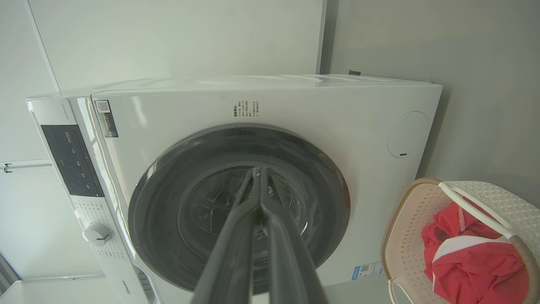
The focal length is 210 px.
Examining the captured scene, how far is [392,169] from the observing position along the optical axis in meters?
0.50

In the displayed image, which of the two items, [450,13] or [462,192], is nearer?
[462,192]

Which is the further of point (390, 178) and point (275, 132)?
point (390, 178)

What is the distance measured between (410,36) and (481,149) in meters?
0.35

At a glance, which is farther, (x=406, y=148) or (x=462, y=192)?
(x=406, y=148)

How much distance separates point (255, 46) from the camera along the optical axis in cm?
88.1

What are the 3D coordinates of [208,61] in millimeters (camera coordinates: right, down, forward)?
(-266, -458, 882)

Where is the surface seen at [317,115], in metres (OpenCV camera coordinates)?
(0.093, -0.108, 0.417)

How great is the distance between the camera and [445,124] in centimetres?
46.7

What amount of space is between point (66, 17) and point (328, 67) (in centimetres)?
109.4

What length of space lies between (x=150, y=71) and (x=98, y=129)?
0.61m

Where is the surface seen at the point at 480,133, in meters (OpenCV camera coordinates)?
(0.415, -0.071, 0.394)

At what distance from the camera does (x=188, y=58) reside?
0.87m

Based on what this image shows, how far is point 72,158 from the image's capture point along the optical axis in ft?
1.44

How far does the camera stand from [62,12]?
726mm

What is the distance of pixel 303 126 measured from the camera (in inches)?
16.58

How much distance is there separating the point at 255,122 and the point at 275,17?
0.69m

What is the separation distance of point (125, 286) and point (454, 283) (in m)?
0.80

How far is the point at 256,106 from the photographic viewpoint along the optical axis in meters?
0.39

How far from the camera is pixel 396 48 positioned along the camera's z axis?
23.33 inches

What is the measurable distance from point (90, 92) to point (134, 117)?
0.388 feet
